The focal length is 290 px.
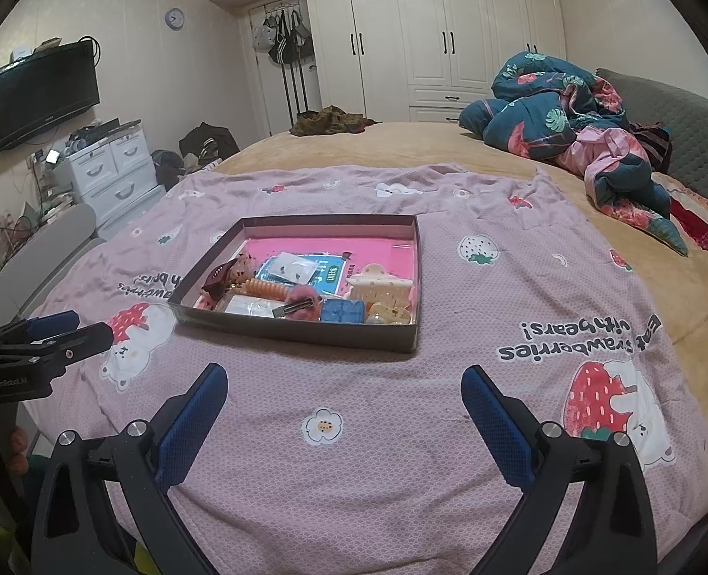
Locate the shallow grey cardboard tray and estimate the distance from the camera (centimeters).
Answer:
(299, 333), 28.8 centimeters

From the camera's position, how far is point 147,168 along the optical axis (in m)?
1.27

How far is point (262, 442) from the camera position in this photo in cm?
21.0

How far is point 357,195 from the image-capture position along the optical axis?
56.3cm

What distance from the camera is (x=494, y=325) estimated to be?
284 millimetres

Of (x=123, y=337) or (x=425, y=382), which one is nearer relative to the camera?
(x=425, y=382)

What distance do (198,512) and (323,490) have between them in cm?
10.7

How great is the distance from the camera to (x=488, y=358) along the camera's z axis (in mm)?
254

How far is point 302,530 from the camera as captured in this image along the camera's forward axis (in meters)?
0.15

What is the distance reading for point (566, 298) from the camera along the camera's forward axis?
0.29 metres

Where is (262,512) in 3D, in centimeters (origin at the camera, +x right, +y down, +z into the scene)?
(-6.6, 16.6, 15.8)

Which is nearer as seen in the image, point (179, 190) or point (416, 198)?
point (416, 198)

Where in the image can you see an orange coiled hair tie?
(266, 287)

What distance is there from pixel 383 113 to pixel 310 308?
8.429ft

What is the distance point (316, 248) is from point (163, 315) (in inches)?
10.04

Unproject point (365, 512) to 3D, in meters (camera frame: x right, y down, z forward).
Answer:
(0.010, 0.158, 0.158)

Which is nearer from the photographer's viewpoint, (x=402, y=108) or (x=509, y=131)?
(x=509, y=131)

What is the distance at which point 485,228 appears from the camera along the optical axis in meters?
0.42

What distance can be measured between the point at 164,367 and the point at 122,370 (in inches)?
2.71
